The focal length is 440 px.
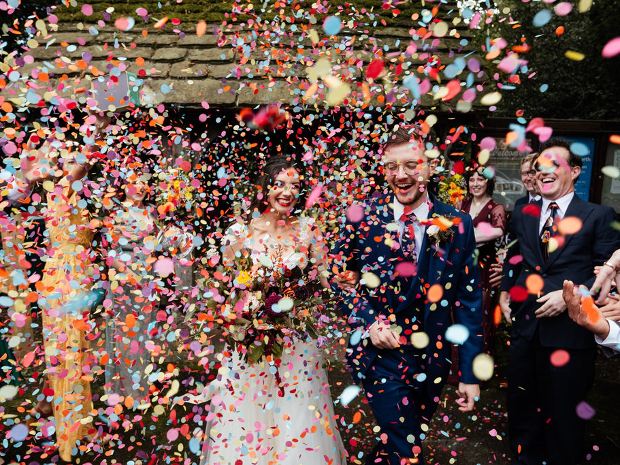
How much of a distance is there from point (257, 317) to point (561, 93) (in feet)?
52.1

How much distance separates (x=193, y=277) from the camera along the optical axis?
19.4 feet

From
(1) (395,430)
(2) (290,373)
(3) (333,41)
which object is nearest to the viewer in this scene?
(1) (395,430)

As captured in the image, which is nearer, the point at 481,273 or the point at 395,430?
the point at 395,430

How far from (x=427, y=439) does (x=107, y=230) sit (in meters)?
3.63

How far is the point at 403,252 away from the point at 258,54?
3.49 meters

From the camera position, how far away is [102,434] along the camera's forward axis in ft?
13.1

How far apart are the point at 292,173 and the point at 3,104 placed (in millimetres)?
2323

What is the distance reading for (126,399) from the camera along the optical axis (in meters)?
2.76

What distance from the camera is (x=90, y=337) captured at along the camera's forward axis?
3661 millimetres

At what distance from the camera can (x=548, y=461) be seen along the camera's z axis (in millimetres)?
3465

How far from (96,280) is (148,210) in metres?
0.83

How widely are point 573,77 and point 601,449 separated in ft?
44.8

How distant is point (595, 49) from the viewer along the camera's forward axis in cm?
1033

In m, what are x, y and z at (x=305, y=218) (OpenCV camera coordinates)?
(-0.04, -0.11, 3.56)

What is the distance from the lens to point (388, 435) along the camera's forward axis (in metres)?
2.74

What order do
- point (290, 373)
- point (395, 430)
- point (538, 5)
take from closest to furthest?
point (395, 430)
point (290, 373)
point (538, 5)

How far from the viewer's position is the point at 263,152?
5.55 m

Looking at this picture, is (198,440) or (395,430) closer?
(395,430)

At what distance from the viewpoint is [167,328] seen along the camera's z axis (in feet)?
9.57

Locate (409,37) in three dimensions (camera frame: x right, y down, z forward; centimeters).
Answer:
(124, -243, 546)

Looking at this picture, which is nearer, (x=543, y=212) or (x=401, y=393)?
(x=401, y=393)

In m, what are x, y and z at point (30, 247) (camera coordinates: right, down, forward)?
(-2.46, 0.13, 3.87)
